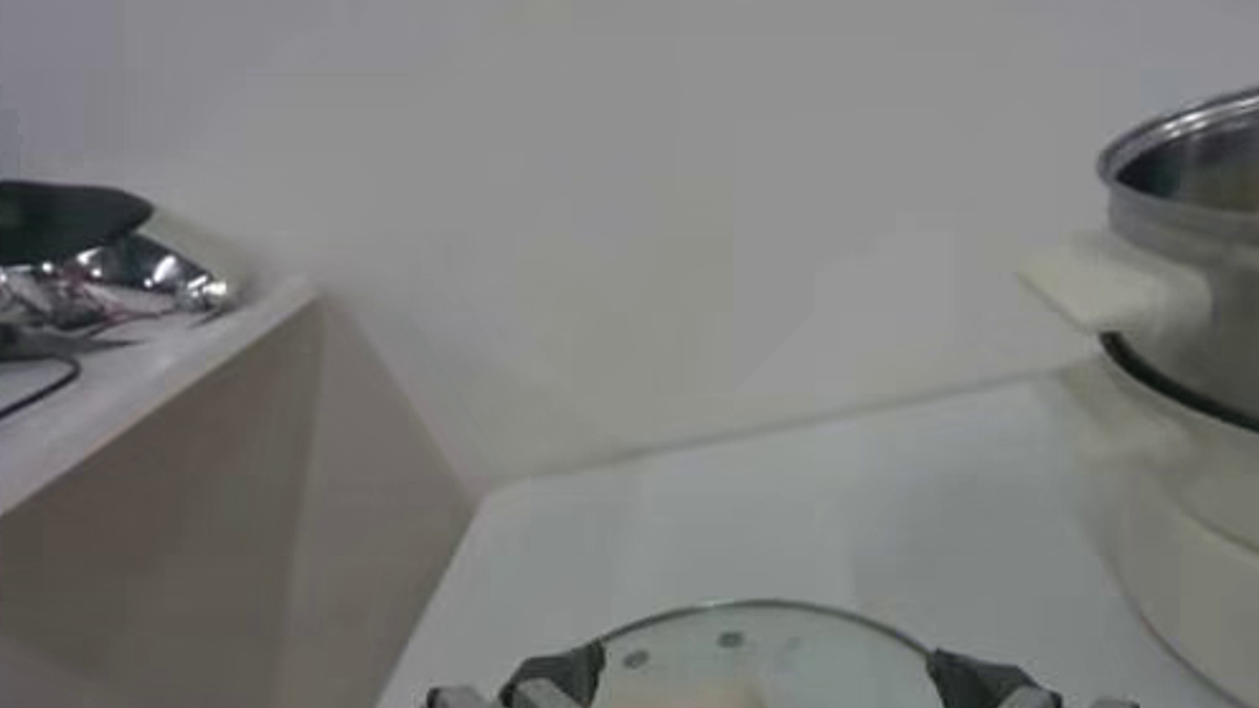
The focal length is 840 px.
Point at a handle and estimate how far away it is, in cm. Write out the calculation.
Position in the image: (1120, 290)
Endpoints: (1024, 282), (1206, 282)
Apparent size = 1206 - 1024 = 182 px
Actual size ~ 6.7 cm
Depth = focal length * actual size / apparent size = 840 * 6.7 / 182 = 30.9 cm
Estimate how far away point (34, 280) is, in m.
0.558
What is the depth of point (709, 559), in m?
0.550
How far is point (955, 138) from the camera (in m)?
0.582
